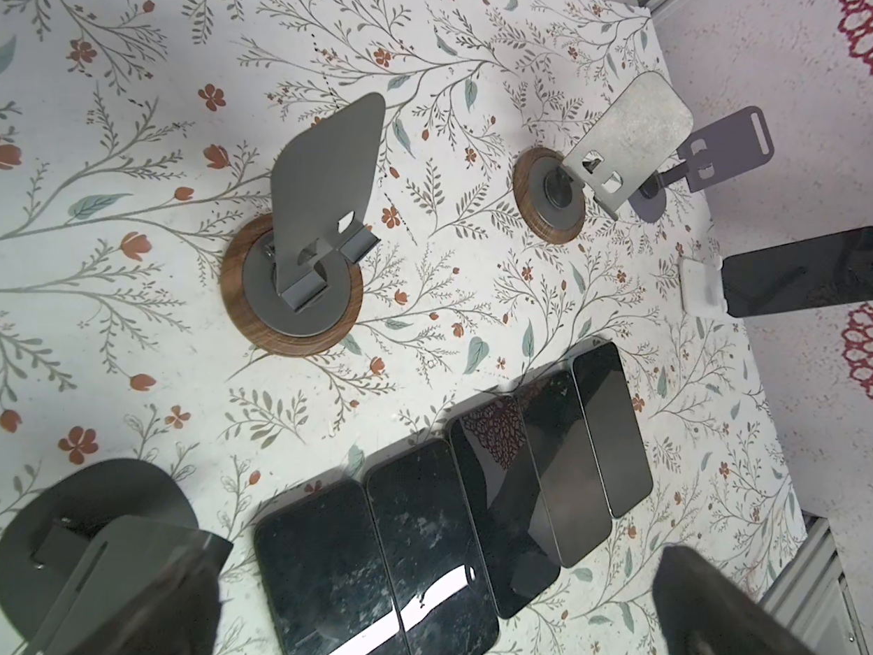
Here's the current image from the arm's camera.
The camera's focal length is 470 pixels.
remaining TCP advance to the dark phone at [598, 370]?
31.4 centimeters

How far should the hand move laterally to line up with the grey metal phone stand at [631, 140]?
right by 16.2 centimeters

What side-to-side motion aligns the claw with the dark phone at [598, 370]?
right by 15.2 centimeters

In the end effector's frame, where vertically is the grey metal phone stand at [631, 140] compared with the gripper's line of pointing?
up by 2.7 centimeters

